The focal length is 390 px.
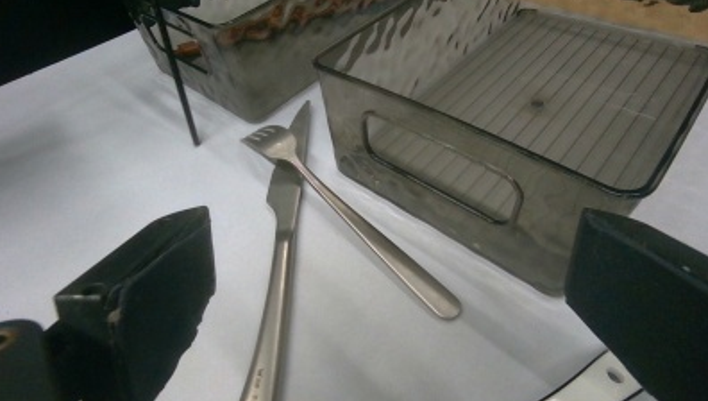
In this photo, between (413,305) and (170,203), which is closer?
(413,305)

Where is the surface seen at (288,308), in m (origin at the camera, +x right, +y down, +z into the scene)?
(-0.032, 0.053, 0.191)

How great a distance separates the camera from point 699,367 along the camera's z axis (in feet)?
0.201

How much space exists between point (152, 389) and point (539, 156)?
0.435 feet

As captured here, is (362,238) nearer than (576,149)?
Yes

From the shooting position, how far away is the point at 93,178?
27.1 cm

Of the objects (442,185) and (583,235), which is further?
(442,185)

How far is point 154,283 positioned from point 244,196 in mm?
184

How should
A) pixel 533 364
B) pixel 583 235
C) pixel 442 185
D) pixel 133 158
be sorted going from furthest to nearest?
pixel 133 158
pixel 442 185
pixel 533 364
pixel 583 235

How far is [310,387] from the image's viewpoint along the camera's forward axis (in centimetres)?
16.7

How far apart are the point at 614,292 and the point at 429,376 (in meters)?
0.107

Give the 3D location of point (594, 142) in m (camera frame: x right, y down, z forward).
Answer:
(0.149, -0.036, 0.241)

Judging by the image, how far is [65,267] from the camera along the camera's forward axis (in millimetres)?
222

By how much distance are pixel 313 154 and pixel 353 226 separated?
2.78 inches

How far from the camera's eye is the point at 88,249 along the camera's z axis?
22.9 centimetres

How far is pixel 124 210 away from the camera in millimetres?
247

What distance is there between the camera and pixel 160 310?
0.217 ft

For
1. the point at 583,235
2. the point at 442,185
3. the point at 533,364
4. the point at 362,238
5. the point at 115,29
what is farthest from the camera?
the point at 115,29

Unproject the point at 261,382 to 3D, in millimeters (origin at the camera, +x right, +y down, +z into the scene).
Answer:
(-40, 79, 167)

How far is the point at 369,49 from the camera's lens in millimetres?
226

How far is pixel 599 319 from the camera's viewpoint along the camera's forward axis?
0.080 m

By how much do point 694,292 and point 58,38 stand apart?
0.557 metres

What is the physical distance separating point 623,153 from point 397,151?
5.29 inches
